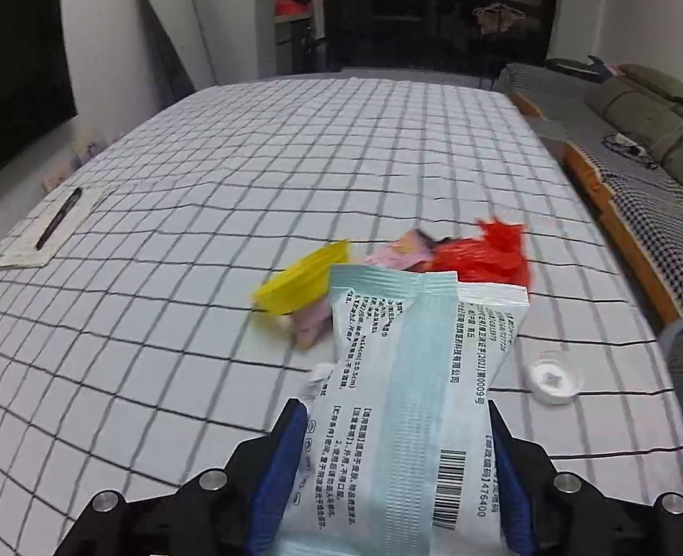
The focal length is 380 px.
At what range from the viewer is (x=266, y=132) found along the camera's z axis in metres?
0.589

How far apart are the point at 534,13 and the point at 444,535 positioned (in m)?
4.027

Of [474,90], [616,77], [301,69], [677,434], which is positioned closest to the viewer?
[677,434]

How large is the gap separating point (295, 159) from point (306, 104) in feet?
0.960

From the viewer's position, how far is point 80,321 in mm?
284

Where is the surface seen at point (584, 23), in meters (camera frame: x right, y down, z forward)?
(2.172, -2.523, 2.481)

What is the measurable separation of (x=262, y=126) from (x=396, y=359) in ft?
1.979

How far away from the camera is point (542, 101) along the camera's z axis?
2.044 meters

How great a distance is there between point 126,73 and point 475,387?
2.202m

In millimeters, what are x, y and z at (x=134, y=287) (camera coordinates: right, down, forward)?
(-190, 4, 313)

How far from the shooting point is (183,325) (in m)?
0.276

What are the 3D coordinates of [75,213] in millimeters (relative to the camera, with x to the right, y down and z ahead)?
(-380, -98, 442)

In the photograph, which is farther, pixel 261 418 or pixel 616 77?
pixel 616 77

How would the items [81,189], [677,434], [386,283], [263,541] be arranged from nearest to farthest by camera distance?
[263,541] < [386,283] < [677,434] < [81,189]

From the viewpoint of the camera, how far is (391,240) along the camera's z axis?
1.127ft

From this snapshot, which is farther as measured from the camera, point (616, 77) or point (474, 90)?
point (616, 77)

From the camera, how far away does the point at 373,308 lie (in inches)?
4.91

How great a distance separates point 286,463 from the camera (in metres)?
0.085

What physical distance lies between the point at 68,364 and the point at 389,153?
0.447 meters

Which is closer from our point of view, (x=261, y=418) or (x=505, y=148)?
(x=261, y=418)

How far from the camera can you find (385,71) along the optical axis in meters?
3.326

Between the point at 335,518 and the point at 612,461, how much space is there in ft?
0.635

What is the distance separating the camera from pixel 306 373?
0.784ft
